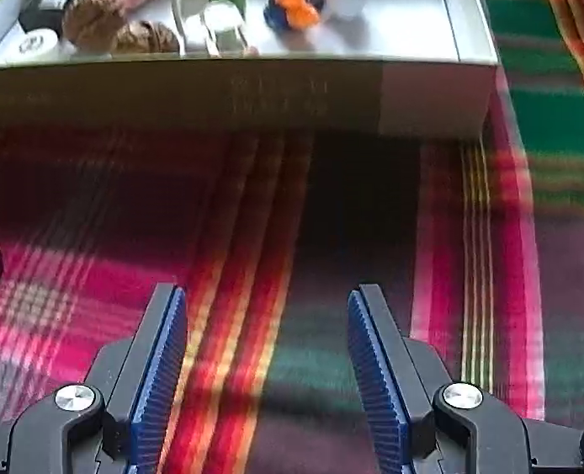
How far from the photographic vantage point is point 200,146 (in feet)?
0.599

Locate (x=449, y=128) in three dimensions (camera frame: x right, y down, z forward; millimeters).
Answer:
(55, -36, 171)

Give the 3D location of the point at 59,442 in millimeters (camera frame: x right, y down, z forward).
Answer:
(-34, 32, 69)

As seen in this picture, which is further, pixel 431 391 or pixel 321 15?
pixel 321 15

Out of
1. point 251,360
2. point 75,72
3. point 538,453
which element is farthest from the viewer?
point 75,72

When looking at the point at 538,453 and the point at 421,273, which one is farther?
the point at 421,273

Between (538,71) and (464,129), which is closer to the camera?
(464,129)

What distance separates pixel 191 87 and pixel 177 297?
0.084 m

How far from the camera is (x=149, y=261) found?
0.518 ft

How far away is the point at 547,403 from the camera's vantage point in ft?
0.404

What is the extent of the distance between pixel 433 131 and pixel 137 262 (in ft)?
0.356

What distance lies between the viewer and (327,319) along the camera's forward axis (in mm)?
144

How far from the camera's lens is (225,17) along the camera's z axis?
190mm

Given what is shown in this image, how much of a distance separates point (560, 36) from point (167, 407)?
22.6cm

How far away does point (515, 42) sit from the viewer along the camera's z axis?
0.206 m

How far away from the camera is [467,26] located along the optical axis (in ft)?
0.597

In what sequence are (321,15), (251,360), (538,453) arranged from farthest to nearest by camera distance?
1. (321,15)
2. (251,360)
3. (538,453)

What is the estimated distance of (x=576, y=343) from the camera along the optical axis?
0.131 metres

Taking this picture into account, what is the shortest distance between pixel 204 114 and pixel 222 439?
4.34 inches

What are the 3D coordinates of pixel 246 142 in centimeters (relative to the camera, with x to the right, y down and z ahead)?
(-1.6, -3.3, 18.2)

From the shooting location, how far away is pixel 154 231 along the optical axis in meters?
0.164

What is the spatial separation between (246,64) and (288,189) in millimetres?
43

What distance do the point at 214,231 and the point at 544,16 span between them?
191 mm
